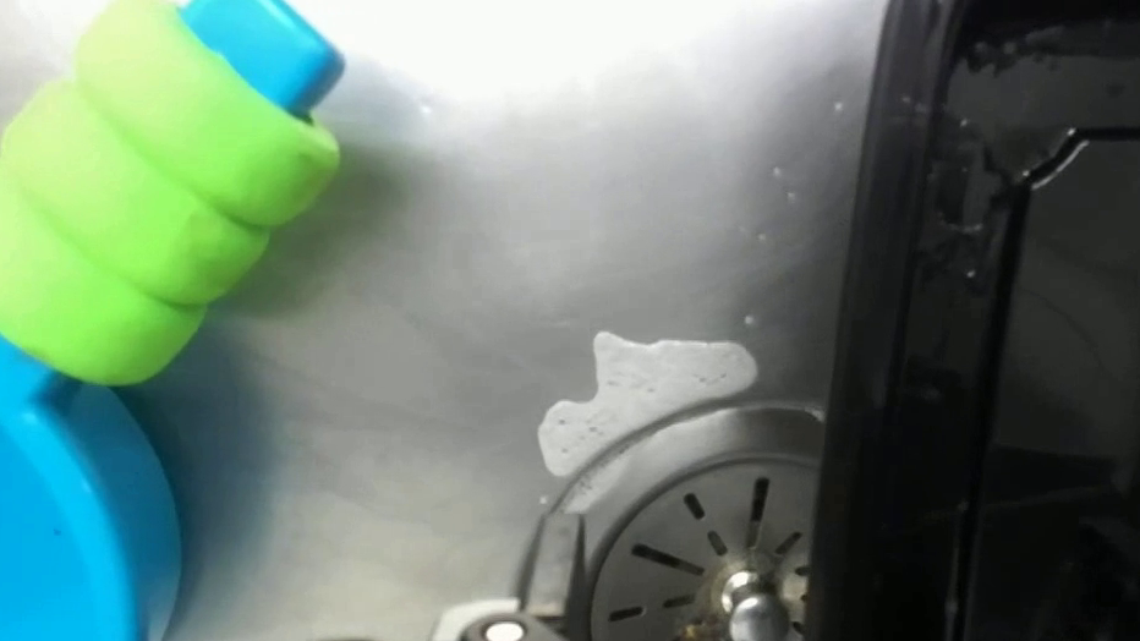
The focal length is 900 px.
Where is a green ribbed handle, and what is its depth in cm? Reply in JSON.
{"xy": [130, 196], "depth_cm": 12.2}
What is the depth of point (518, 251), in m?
0.178
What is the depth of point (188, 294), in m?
0.132
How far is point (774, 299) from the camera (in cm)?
18.3
